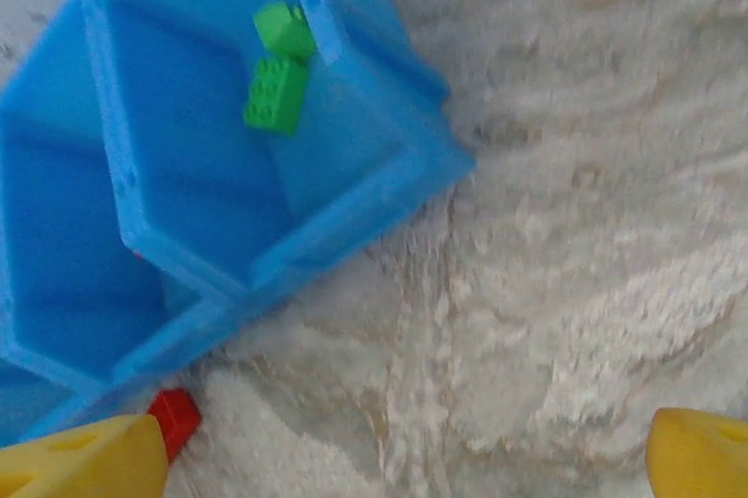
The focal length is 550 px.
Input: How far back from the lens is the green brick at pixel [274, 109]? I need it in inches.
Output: Around 14.4 in.
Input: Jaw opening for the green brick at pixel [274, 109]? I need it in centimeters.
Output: I'd put it at 3.6 cm.
